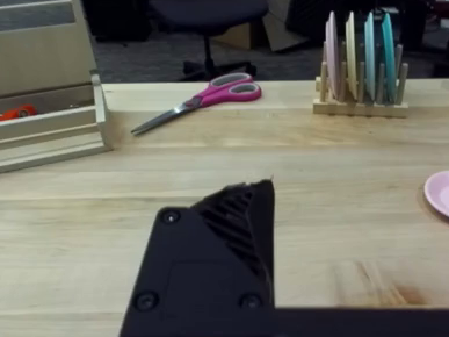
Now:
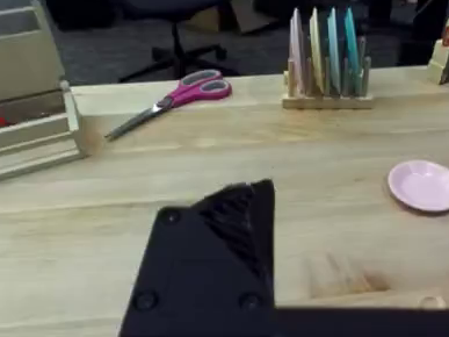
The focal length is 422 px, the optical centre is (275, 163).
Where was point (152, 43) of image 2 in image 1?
[184, 57]
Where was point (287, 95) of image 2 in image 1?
[318, 100]
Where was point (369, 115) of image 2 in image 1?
[404, 124]
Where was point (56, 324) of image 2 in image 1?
[65, 315]
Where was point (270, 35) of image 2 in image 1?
[300, 54]
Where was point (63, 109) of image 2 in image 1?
[92, 102]
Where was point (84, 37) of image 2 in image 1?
[119, 50]
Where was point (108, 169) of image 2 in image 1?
[132, 162]
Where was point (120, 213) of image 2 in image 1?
[140, 206]
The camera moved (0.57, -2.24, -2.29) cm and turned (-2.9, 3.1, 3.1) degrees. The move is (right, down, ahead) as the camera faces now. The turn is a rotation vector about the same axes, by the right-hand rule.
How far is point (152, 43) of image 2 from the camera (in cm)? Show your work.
Match in image 1: (184, 57)
Lens distortion: small
Without the rotation = (184, 57) rotated by (2.9, -3.1, -3.1) degrees = (152, 38)
Parallax in y = 38 - 43 = -5 px, too small to triangulate
Depth by eye: about 282.3 cm
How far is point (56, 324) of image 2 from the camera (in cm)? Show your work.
Match in image 1: (65, 315)
Lens distortion: small
Without the rotation = (65, 315) rotated by (2.9, -3.1, -3.1) degrees = (48, 307)
Parallax in y = 307 - 324 = -17 px
Pixels from centre = 307 - 163 = 144 px
Depth = (focal length * move down - pixels from centre * move ahead) / parallax = (422 * (-2.24) - 144 * (-2.29)) / (-17) = (-945.28 - (-329.76)) / (-17) = -615.52 / (-17) = 36.2 cm
